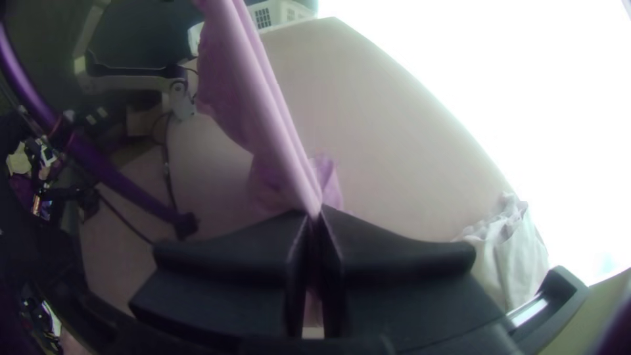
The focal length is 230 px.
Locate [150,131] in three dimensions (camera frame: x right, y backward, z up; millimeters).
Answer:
(-486, -533, 58)

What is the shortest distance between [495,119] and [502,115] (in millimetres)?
34

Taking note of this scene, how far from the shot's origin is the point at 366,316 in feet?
0.100

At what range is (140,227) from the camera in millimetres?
388

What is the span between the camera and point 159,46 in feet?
3.539

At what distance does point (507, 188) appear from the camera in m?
0.435

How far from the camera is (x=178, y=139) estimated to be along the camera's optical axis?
0.518 metres

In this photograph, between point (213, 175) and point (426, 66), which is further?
point (426, 66)

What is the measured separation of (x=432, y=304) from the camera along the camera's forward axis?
0.031 metres

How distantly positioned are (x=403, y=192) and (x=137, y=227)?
61.9 cm

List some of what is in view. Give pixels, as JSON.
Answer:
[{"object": "shirt", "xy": [249, 99]}]

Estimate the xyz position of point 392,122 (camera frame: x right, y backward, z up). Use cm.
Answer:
(19.2, -54.3, 7.1)

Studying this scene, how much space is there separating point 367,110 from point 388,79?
0.157 m

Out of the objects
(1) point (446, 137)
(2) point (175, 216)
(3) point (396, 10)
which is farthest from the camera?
(3) point (396, 10)

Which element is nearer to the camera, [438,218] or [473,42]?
[438,218]

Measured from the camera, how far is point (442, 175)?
46.3 cm

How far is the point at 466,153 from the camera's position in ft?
1.621

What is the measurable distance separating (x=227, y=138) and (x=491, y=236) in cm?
59.5
